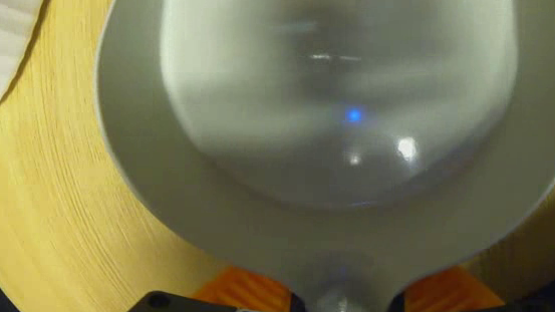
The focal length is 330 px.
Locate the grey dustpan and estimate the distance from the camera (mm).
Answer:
(341, 75), 141 mm

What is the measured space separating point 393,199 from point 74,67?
0.234 meters

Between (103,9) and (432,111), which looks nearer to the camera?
(432,111)

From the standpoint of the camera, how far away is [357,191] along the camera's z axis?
0.474 ft

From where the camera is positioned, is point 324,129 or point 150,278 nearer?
point 324,129

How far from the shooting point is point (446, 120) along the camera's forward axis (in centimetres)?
13.3

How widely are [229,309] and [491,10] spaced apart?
0.179 metres

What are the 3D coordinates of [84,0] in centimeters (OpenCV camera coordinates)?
(-16.0, -12.3, 19.0)

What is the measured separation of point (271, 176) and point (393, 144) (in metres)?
0.059

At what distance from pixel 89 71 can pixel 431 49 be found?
0.725ft

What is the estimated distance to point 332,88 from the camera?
14.3cm

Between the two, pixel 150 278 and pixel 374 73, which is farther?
pixel 150 278

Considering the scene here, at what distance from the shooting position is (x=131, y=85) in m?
0.133

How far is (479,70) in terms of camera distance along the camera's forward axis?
125mm

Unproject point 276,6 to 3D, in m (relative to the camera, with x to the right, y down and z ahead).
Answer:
(-0.003, -0.079, 0.137)

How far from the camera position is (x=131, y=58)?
13.3cm

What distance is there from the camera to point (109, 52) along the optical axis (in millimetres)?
122

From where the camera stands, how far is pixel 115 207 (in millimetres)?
211
